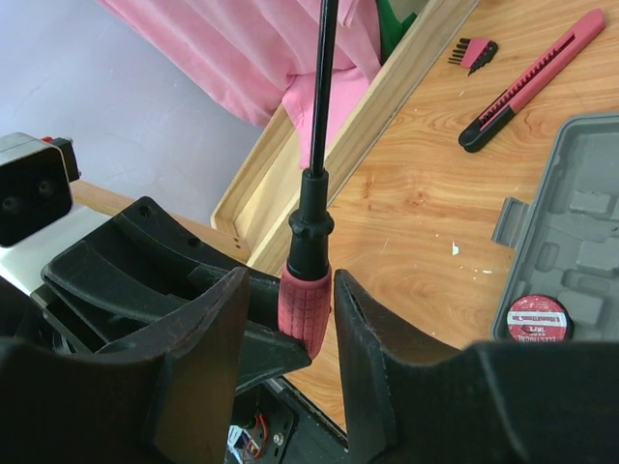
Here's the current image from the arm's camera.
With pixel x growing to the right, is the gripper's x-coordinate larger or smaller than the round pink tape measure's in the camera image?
smaller

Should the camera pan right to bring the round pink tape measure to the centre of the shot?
yes

